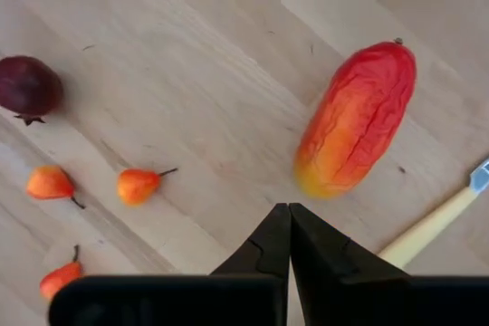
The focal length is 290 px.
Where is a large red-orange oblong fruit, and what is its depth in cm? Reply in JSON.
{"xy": [357, 120], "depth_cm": 18.6}
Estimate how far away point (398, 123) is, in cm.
18.5
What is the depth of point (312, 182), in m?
0.20
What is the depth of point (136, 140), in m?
0.27
